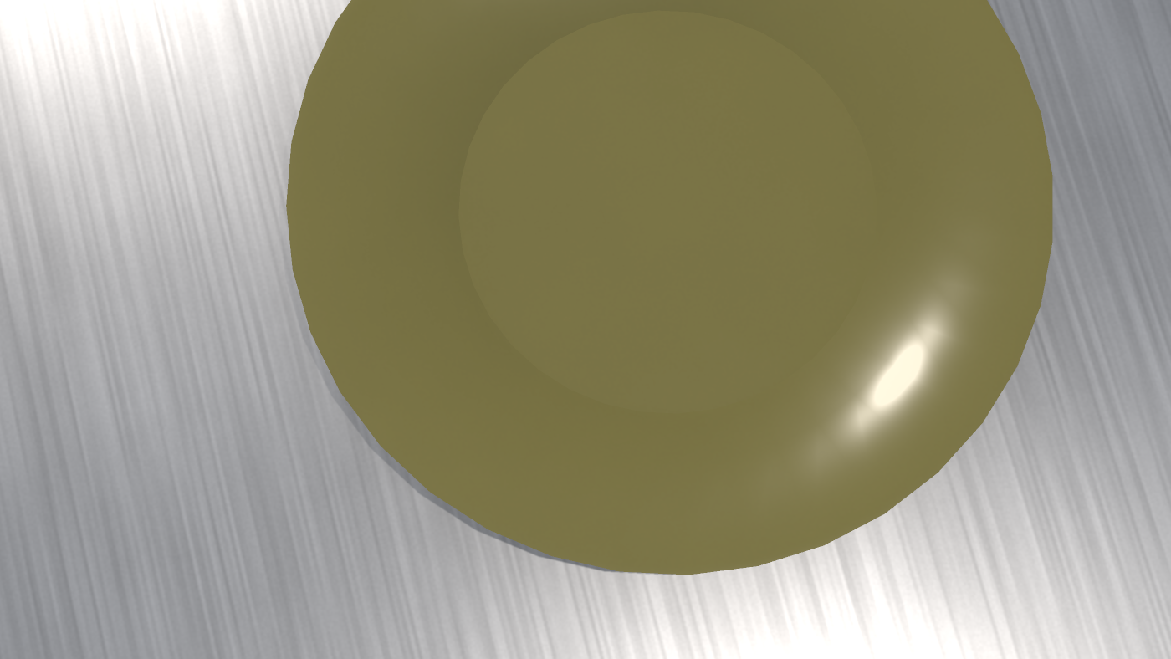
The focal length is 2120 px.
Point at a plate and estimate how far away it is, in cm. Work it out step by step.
Position in the image: (670, 258)
Opposite edges: (298, 287), (1043, 287)
Apparent size = 1043 − 298 = 745 px
Actual size ≈ 14.6 cm
Distance = focal length × actual size / apparent size = 2120 × 14.6 / 745 = 41.5 cm
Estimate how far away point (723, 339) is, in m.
0.42
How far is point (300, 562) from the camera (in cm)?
42.0
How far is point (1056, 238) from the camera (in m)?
0.43
